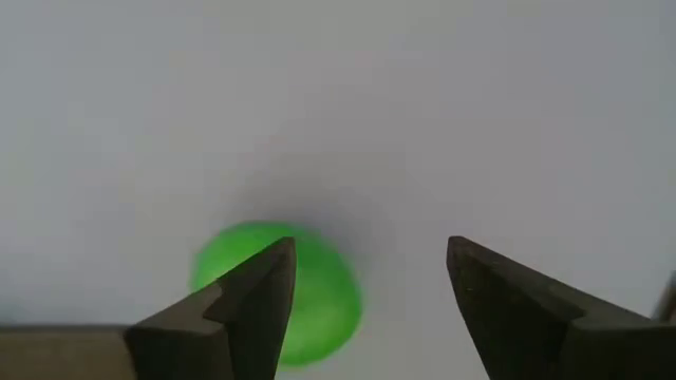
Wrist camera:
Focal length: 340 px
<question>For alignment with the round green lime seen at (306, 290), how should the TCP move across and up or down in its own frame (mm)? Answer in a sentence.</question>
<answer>The in-plane displacement from the gripper axis to the round green lime seen at (306, 290) amounts to 26 mm to the left and 42 mm down.</answer>
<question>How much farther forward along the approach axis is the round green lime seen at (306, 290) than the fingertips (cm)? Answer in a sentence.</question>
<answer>To be level with the round green lime seen at (306, 290), the gripper must still advance 3.8 cm.</answer>
